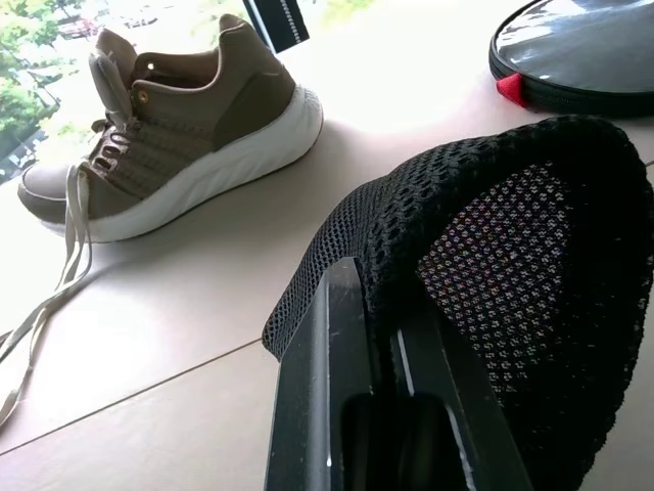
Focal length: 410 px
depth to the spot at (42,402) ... 242 mm
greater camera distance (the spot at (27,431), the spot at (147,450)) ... The spot at (27,431)
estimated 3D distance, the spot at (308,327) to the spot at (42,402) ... 256 mm
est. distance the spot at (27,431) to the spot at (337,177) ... 246 mm
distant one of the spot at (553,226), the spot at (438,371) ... The spot at (553,226)
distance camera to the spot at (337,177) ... 287 mm
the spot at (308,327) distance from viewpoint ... 69 mm
